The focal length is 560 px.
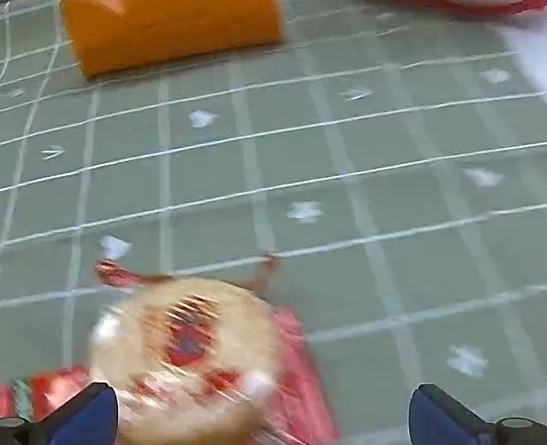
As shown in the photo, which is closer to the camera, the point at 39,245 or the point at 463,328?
the point at 463,328

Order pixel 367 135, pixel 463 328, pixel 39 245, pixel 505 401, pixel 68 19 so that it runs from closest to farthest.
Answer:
1. pixel 505 401
2. pixel 463 328
3. pixel 39 245
4. pixel 367 135
5. pixel 68 19

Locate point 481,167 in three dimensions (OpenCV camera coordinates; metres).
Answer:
(0.116, -0.032, 0.302)

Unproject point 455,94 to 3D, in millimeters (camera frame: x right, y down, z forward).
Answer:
(117, -83, 347)

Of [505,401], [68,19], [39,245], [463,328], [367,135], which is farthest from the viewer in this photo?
[68,19]

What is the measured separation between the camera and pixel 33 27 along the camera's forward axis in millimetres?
474

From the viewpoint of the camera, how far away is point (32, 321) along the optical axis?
0.263m

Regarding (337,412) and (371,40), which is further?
(371,40)

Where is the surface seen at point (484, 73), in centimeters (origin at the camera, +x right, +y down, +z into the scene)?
(14.4, -10.3, 36.2)

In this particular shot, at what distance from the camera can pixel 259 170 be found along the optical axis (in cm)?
31.8

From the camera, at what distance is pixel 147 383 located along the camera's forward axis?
20.1 cm

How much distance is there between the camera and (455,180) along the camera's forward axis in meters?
0.297

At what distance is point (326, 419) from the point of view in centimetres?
21.1

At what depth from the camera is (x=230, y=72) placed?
0.390 meters

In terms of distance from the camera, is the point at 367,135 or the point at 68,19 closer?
the point at 367,135

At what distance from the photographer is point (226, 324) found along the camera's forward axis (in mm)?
215

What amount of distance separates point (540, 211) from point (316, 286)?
126 mm

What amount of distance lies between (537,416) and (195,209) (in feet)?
0.649

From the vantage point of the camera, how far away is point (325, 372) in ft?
0.757

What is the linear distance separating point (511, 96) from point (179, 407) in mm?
283

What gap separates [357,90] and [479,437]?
0.296 meters

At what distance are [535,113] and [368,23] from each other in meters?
0.152

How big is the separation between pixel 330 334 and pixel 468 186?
0.116 m
